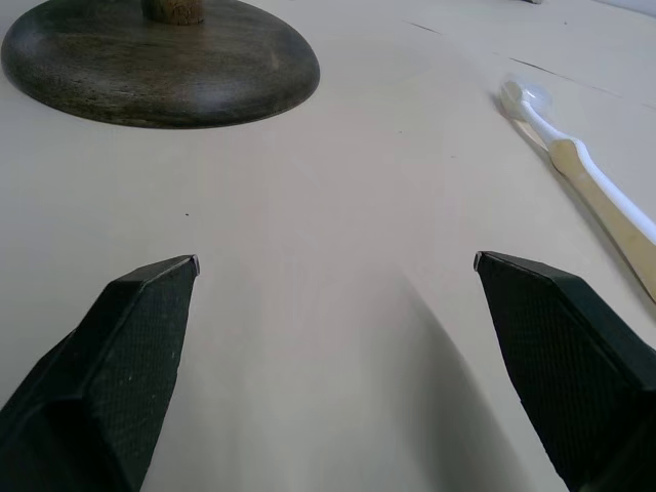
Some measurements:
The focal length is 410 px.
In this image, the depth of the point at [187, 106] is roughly 7 inches.
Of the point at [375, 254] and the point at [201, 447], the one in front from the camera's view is the point at [201, 447].
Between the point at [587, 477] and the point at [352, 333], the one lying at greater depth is the point at [352, 333].
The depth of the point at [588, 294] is 3 inches.
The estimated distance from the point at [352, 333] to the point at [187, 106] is 5 inches.
